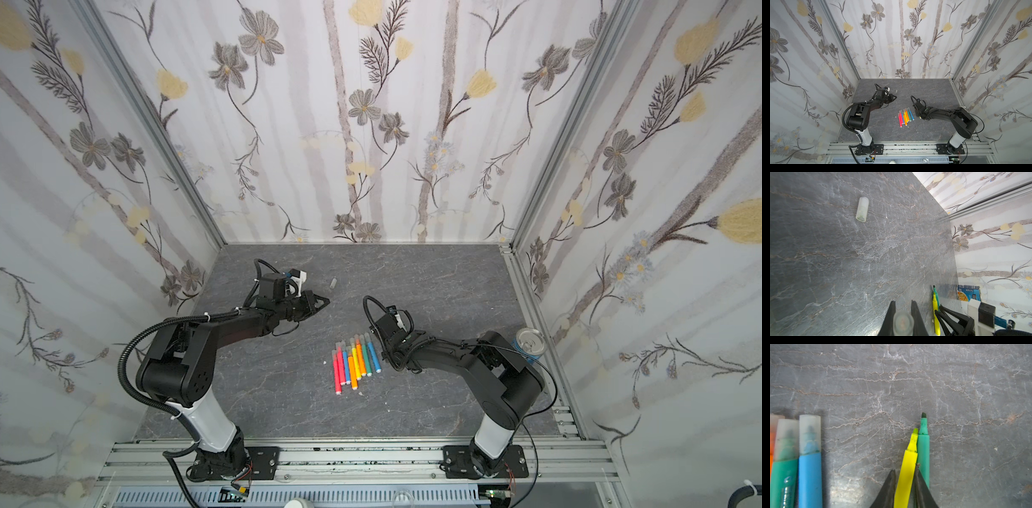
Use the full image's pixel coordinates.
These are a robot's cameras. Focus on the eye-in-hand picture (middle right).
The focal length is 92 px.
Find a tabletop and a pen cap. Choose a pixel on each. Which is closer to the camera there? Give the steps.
Tabletop: at (826, 257), depth ≈ 11.6 cm
Pen cap: at (903, 324), depth ≈ 6.4 cm
Comparison: 6.4 < 11.6
Closer: pen cap
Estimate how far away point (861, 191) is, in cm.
16.4
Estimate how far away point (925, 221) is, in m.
0.350
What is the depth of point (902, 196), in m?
0.259
